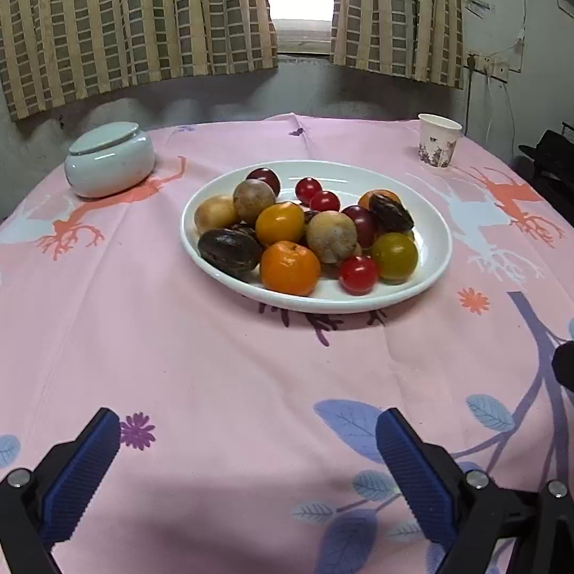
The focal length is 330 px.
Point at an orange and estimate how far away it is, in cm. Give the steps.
Position in the image: (289, 269)
Opposite edges: (260, 262), (320, 273)
Size in pixels = √((320 − 260)² + (273 − 262)²) = 61 px
Real size ≈ 4.4 cm
Depth = focal length × real size / size in pixels = 330 × 4.4 / 61 = 23.8 cm
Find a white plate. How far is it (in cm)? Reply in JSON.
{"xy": [349, 182], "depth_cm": 35.6}
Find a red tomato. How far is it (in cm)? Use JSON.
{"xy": [358, 271], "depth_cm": 23.3}
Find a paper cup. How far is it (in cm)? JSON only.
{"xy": [438, 132], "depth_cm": 36.7}
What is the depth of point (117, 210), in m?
0.374
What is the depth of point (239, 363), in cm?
22.1
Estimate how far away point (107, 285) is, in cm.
28.1
